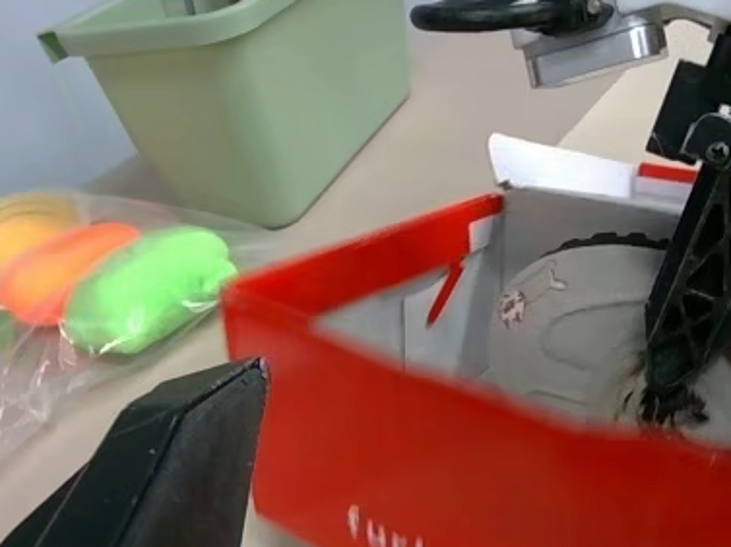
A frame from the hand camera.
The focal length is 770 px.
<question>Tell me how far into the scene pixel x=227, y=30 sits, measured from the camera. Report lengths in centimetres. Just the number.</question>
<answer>44.3</answer>
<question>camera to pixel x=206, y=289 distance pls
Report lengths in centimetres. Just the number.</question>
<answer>42.3</answer>
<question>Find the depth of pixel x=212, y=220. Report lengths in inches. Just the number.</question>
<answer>20.7</answer>
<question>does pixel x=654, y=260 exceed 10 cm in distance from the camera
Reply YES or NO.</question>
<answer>YES</answer>
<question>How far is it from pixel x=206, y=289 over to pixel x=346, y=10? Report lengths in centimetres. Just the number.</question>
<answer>23.9</answer>
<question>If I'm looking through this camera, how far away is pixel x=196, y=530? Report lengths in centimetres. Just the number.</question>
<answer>7.5</answer>
